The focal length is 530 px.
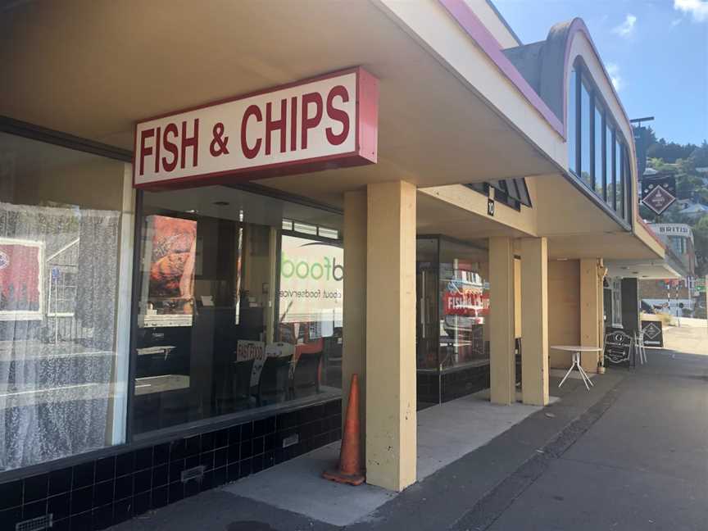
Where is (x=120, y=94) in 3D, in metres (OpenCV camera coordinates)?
(-1.37, -1.00, 3.08)

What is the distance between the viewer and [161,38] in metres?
2.41

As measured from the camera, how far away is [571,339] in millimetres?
13688

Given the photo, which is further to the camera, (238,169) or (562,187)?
(562,187)

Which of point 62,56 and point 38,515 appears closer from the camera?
point 62,56

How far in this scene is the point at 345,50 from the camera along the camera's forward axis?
8.10 ft

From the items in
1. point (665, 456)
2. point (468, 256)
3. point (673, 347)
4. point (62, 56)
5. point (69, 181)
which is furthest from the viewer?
point (673, 347)

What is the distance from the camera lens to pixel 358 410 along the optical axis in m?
4.95

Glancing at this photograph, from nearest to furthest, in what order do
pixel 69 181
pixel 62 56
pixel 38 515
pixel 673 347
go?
1. pixel 62 56
2. pixel 38 515
3. pixel 69 181
4. pixel 673 347

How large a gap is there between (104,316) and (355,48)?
9.49ft

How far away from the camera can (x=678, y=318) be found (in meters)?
42.5

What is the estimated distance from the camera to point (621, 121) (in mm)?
9188

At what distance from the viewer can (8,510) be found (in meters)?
3.27

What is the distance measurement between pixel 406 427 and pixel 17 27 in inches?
156

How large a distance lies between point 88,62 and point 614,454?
6.43 meters

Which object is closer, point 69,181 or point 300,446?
point 69,181

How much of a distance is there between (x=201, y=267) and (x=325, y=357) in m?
2.00

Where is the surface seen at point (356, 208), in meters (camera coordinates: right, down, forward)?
(0.02, -0.57, 5.24)

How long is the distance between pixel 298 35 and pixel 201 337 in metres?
4.83

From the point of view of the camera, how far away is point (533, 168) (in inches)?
169

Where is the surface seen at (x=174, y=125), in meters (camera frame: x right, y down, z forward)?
(-1.13, -0.88, 3.30)

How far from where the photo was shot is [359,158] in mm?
2625

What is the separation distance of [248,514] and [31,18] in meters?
3.57
